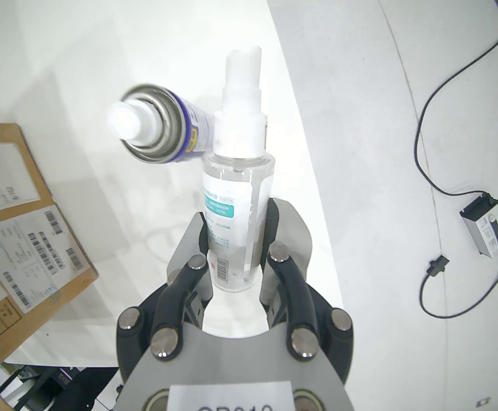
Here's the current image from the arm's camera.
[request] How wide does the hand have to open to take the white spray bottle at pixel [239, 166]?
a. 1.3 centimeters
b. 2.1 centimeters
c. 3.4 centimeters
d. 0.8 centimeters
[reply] c
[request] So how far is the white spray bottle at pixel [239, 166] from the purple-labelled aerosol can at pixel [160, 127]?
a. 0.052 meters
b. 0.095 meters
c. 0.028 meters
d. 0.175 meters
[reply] a
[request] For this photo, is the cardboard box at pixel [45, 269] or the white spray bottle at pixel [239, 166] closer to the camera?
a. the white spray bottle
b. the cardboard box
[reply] a
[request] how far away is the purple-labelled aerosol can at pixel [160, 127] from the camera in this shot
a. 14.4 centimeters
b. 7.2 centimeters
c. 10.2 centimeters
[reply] c
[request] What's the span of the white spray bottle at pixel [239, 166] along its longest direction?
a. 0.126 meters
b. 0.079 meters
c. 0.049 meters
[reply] a
